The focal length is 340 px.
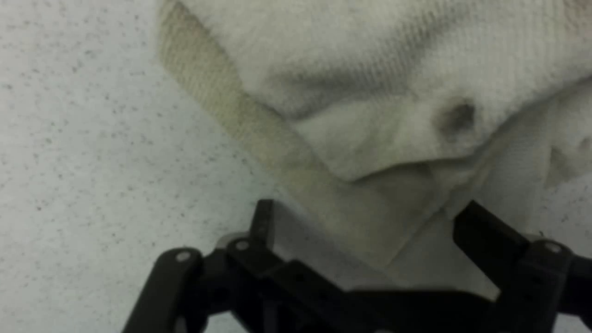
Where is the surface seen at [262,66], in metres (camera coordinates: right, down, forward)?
(-0.012, -0.034, 0.113)

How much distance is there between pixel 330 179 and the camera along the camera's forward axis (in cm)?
15.2

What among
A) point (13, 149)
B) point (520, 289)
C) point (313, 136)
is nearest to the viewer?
point (520, 289)

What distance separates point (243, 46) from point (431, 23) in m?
0.06

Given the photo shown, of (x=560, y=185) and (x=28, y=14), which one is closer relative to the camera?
(x=28, y=14)

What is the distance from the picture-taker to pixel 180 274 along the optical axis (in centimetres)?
10.0

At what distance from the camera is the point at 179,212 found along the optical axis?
0.17 m

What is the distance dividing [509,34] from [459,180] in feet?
0.20

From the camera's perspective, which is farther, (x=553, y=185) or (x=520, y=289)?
(x=553, y=185)

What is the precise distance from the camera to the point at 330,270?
0.18 m

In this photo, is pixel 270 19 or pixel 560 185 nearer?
pixel 270 19

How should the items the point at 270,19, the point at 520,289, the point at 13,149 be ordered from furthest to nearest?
the point at 13,149 → the point at 270,19 → the point at 520,289

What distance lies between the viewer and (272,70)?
4.42 inches

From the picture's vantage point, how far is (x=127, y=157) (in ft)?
0.51

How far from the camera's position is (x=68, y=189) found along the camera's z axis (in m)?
0.16

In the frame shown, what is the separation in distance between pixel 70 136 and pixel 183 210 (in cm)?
5.9

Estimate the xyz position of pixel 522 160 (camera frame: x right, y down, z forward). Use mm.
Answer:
(97, -3, 147)

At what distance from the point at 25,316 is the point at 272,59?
21.4 centimetres

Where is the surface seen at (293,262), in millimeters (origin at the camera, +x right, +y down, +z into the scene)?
(-1, 28, 98)

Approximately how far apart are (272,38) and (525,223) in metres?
0.14

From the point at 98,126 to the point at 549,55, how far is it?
0.541ft

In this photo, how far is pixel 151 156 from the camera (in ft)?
0.50

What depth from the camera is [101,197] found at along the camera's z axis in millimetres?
163
